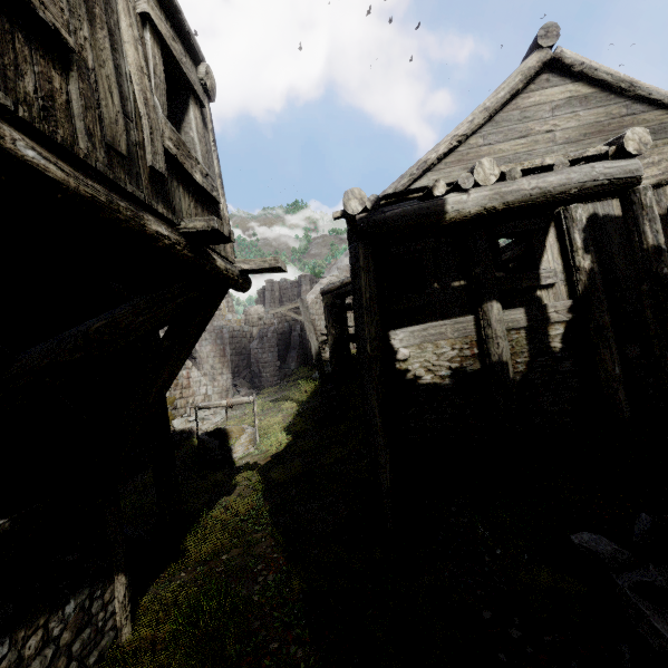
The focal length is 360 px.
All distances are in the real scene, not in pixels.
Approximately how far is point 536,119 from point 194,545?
1146 centimetres

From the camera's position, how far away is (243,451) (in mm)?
12422

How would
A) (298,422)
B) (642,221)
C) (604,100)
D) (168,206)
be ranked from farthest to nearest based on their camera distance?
1. (298,422)
2. (604,100)
3. (642,221)
4. (168,206)

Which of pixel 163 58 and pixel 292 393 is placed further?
pixel 292 393

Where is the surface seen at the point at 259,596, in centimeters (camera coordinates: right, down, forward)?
(-109, 384, 516)

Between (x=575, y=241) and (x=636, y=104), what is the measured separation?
129 inches

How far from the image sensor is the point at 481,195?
580 cm

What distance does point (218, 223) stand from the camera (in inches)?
129

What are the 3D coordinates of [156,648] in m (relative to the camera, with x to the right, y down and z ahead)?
(-2.39, 4.24, 4.76)

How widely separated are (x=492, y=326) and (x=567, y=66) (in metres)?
5.73

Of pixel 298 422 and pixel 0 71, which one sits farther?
pixel 298 422

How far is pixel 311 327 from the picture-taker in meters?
13.8

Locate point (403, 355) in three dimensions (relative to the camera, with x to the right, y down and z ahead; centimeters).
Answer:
(154, 48, 791)

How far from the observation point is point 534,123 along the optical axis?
7869mm

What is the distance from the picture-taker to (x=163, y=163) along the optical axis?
3119 mm

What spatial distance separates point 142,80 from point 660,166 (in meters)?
9.69

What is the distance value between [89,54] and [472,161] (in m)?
7.65

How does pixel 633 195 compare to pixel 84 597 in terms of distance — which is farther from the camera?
pixel 633 195

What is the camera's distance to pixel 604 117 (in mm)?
7712

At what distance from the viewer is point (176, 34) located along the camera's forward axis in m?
4.26

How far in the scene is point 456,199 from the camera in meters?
5.84

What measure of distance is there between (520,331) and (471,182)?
356 centimetres

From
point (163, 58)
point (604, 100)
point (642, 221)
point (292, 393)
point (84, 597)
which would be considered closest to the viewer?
point (163, 58)
